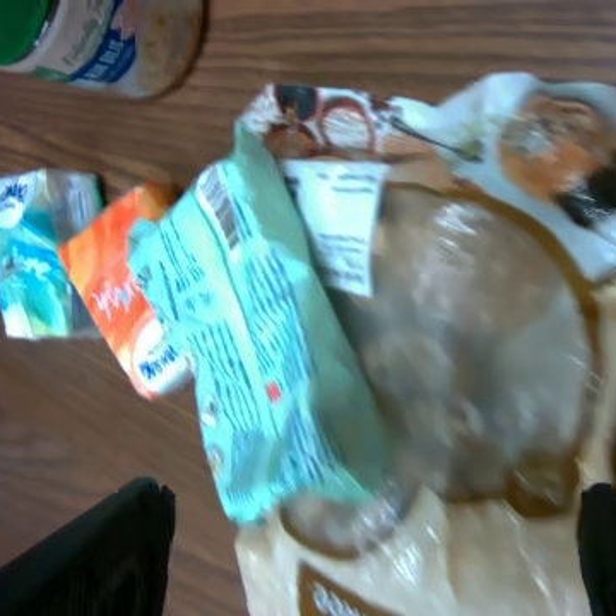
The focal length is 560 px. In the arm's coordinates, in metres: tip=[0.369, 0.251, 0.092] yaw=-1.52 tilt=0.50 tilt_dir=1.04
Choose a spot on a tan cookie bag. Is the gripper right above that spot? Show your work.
Tan cookie bag: at (531, 343)
Going straight down, the gripper lands at: (489, 394)
Error right in the image ≈ 0.011 m
Error up in the image ≈ 0.015 m
Image right, in the arm's axes = (cos(yaw), sin(yaw)) = (cos(-1.52), sin(-1.52)) = (0.051, -0.999)
Image up, in the arm's axes = (-sin(yaw), cos(yaw)) = (0.999, 0.051)
Move = error right × image right + error up × image up = 0.011 × (0.051, -0.999) + 0.015 × (0.999, 0.051) = (0.016, -0.010) m
Goal = tip + move = (0.369, 0.251) + (0.016, -0.010) = (0.385, 0.241) m
Length of the move = √(0.016² + (-0.010)²) = 0.019 m
Lined up (within 0.02 m)? 0.019 < 0.02, so yes
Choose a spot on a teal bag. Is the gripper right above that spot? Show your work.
Teal bag: at (255, 343)
Going straight down, the gripper lands at: (489, 394)
Error right in the image ≈ -0.068 m
Error up in the image ≈ 0.011 m
Image right, in the arm's axes = (cos(yaw), sin(yaw)) = (cos(-1.52), sin(-1.52)) = (0.051, -0.999)
Image up, in the arm's axes = (-sin(yaw), cos(yaw)) = (0.999, 0.051)
Move = error right × image right + error up × image up = -0.068 × (0.051, -0.999) + 0.011 × (0.999, 0.051) = (0.008, 0.068) m
Goal = tip + move = (0.369, 0.251) + (0.008, 0.068) = (0.377, 0.319) m
Length of the move = √(0.008² + 0.068²) = 0.068 m
Lined up (within 0.02 m)? 0.068 ≥ 0.02, so no
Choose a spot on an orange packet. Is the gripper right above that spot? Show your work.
Orange packet: at (125, 300)
Going straight down, the gripper lands at: (489, 394)
Error right in the image ≈ -0.147 m
Error up in the image ≈ 0.016 m
Image right, in the arm's axes = (cos(yaw), sin(yaw)) = (cos(-1.52), sin(-1.52)) = (0.051, -0.999)
Image up, in the arm's axes = (-sin(yaw), cos(yaw)) = (0.999, 0.051)
Move = error right × image right + error up × image up = -0.147 × (0.051, -0.999) + 0.016 × (0.999, 0.051) = (0.008, 0.148) m
Goal = tip + move = (0.369, 0.251) + (0.008, 0.148) = (0.377, 0.399) m
Length of the move = √(0.008² + 0.148²) = 0.148 m
Lined up (within 0.02 m)? 0.148 ≥ 0.02, so no
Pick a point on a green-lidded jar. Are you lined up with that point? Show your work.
Green-lidded jar: at (33, 35)
Going straight down, the gripper lands at: (489, 394)
Error right in the image ≈ -0.136 m
Error up in the image ≈ 0.103 m
Image right, in the arm's axes = (cos(yaw), sin(yaw)) = (cos(-1.52), sin(-1.52)) = (0.051, -0.999)
Image up, in the arm's axes = (-sin(yaw), cos(yaw)) = (0.999, 0.051)
Move = error right × image right + error up × image up = -0.136 × (0.051, -0.999) + 0.103 × (0.999, 0.051) = (0.096, 0.141) m
Goal = tip + move = (0.369, 0.251) + (0.096, 0.141) = (0.465, 0.392) m
Length of the move = √(0.096² + 0.141²) = 0.171 m
Lined up (within 0.02 m)? 0.171 ≥ 0.02, so no
